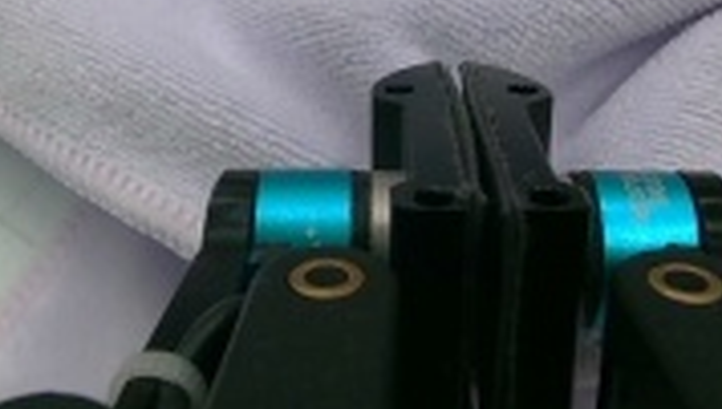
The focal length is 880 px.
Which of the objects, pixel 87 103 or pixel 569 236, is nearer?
pixel 569 236

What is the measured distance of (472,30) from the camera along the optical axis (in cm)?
13.4

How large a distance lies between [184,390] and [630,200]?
0.04 metres

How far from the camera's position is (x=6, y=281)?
0.15 m

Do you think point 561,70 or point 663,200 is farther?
point 561,70

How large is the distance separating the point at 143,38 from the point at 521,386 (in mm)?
88

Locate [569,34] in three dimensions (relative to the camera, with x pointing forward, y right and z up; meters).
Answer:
(0.130, 0.031, 0.026)

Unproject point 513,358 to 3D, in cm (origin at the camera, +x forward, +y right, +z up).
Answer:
(8.5, 1.4, -1.4)

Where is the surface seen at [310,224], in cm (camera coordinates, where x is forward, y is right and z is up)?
(8.7, -0.5, -0.2)

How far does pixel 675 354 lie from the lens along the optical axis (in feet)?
0.22

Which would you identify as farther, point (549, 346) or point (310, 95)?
point (310, 95)

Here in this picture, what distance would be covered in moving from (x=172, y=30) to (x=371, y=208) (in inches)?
2.92

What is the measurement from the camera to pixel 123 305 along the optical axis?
146 mm

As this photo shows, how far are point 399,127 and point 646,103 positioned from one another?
0.04 m

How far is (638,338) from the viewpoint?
2.79 inches

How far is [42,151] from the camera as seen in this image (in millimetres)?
134

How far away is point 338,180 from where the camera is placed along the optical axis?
0.294 ft

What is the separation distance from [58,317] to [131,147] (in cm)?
3.4

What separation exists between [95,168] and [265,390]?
75mm

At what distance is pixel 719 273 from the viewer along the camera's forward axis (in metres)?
0.07

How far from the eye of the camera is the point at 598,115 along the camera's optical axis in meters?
0.13
